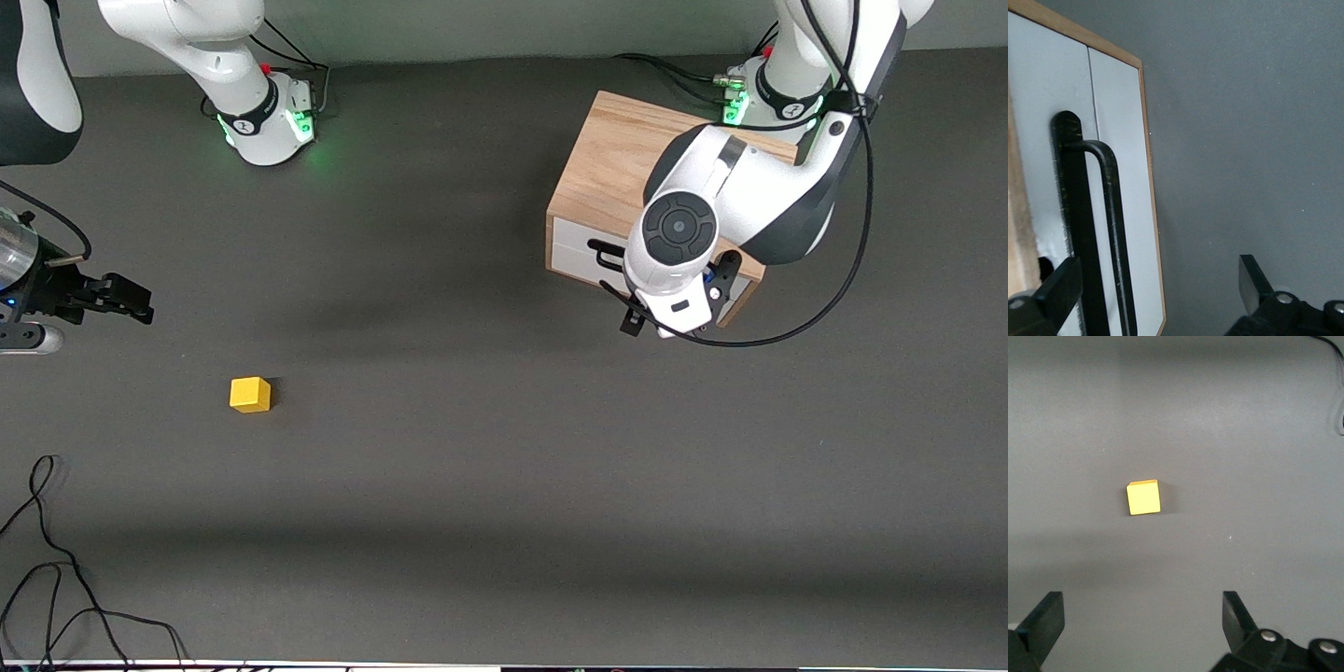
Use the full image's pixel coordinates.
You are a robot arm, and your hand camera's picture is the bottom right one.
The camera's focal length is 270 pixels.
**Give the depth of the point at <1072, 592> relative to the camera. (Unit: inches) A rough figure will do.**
21

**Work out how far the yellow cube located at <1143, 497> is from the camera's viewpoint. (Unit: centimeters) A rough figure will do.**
44

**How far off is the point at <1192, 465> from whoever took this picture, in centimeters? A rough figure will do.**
49

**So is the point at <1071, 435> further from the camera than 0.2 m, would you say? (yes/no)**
yes

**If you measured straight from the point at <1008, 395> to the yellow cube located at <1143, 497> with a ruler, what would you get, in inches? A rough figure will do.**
12

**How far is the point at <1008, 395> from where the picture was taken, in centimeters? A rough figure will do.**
45

